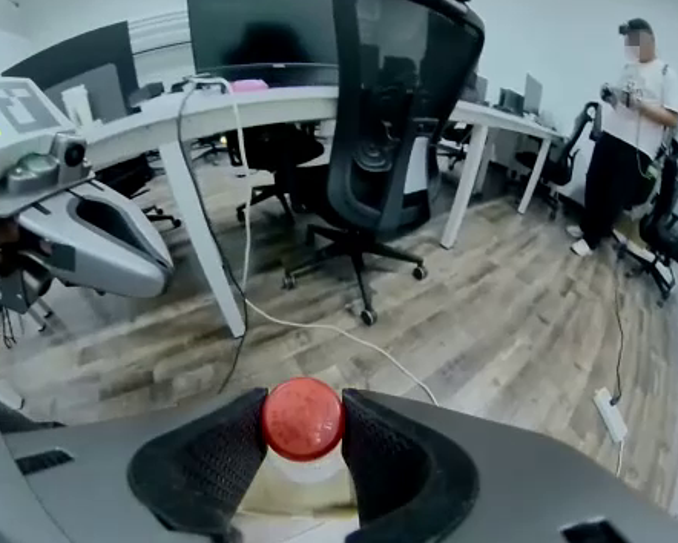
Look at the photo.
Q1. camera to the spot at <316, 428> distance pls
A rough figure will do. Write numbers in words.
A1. eighty-eight millimetres

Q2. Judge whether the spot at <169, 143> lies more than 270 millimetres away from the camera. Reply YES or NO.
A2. YES

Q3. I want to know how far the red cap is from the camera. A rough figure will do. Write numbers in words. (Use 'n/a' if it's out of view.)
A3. ninety-one millimetres

